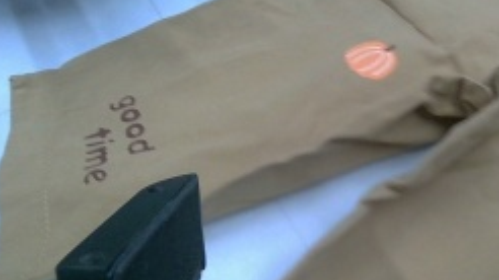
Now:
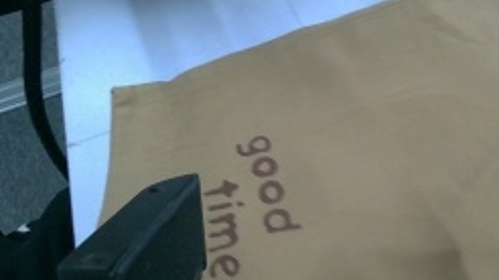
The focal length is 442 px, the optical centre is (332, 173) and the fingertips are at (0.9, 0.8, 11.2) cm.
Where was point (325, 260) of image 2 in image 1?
[171, 165]
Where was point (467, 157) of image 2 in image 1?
[275, 88]
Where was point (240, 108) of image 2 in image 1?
[112, 80]
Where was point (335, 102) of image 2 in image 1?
[184, 67]
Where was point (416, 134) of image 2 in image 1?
[241, 79]
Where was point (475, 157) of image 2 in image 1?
[280, 87]
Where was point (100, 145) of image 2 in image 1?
[3, 120]
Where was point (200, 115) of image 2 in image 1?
[81, 88]
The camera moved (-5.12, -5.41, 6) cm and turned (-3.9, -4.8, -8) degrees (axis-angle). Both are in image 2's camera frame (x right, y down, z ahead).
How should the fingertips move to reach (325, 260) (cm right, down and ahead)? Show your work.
Same point in image 1: (171, 165)
Lens distortion: small
With the camera's turn undone = (171, 165) rotated by (3.9, 4.8, 8) degrees = (216, 116)
Disparity in y = 116 − 260 = -144 px
Pixels from centre = 116 − 173 = -57 px
Depth = (focal length × move down − pixels from centre × move ahead) ÷ disparity = (442 × (-5.41) − (-57) × 6) ÷ (-144) = (-2391.22 − (-342)) ÷ (-144) = -2049.22 ÷ (-144) = 14.2 cm
Right of the camera = (x − centre x) × depth ÷ focal length = (325 − 332) × 14.2 ÷ 442 = -0.2 cm
Down from the camera = (y − centre y) × depth ÷ focal length = (260 − 173) × 14.2 ÷ 442 = 2.8 cm
From the fingertips = (right, down, depth) − fingertips = (-0.2, 2.8, 14.2) − (0.9, 0.8, 11.2) = (-1.1, 2.0, 3.0) cm
Is that point where the fingertips would close? no
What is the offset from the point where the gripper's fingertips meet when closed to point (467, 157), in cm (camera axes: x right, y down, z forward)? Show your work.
Same point in image 1: (275, 88)
Lens distortion: small
With the camera's turn undone = (275, 88) rotated by (3.9, 4.8, 8) degrees = (326, 52)
Disparity in x = 326 − 467 = -141 px
Pixels from centre = 326 − 332 = -6 px
Depth = (focal length × move right − pixels from centre × move ahead) ÷ disparity = (442 × (-5.12) − (-6) × 6) ÷ (-141) = (-2263.04 − (-36)) ÷ (-141) = -2227.04 ÷ (-141) = 15.8 cm
Right of the camera = (x − centre x) × depth ÷ focal length = (467 − 332) × 15.8 ÷ 442 = 4.8 cm
Down from the camera = (y − centre y) × depth ÷ focal length = (157 − 173) × 15.8 ÷ 442 = -0.6 cm
From the fingertips = (right, down, depth) − fingertips = (4.8, -0.6, 15.8) − (0.9, 0.8, 11.2) = (3.9, -1.4, 4.6) cm
Is that point where the fingertips would close? no
